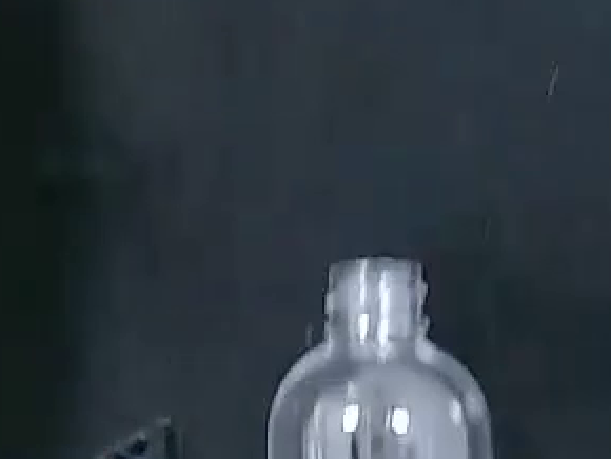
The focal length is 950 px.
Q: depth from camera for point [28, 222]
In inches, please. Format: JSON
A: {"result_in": 8.0}
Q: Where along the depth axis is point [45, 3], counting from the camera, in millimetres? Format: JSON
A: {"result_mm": 210}
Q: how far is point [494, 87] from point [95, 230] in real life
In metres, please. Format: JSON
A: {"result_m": 0.089}
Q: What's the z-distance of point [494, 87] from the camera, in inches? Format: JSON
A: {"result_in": 8.1}
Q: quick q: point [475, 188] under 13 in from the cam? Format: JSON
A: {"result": true}
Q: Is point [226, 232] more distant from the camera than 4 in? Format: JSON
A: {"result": true}
